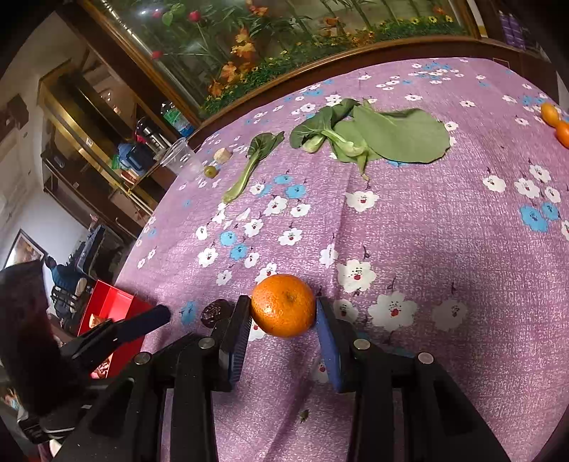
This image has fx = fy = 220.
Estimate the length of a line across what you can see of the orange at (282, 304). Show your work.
Physical size ~ 3.6 cm
Edge pixels: (281, 273), (285, 338)
Size in pixels = sqrt((285 - 281)**2 + (338 - 273)**2) = 65 px
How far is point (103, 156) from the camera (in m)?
1.436
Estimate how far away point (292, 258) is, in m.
0.166
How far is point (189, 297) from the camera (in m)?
0.209
